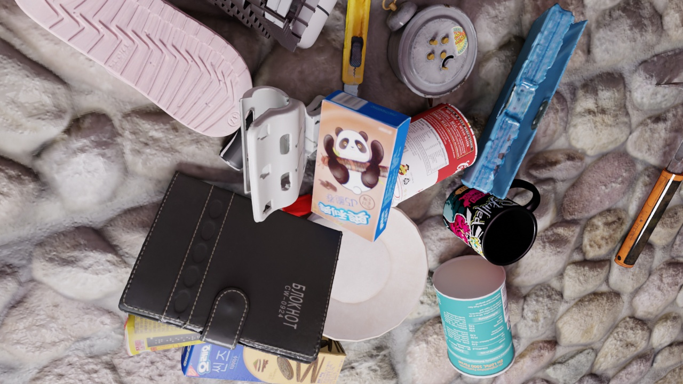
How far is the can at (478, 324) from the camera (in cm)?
71.0
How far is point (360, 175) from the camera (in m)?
0.514
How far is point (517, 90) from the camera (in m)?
0.581
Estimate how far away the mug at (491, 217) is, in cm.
65.9
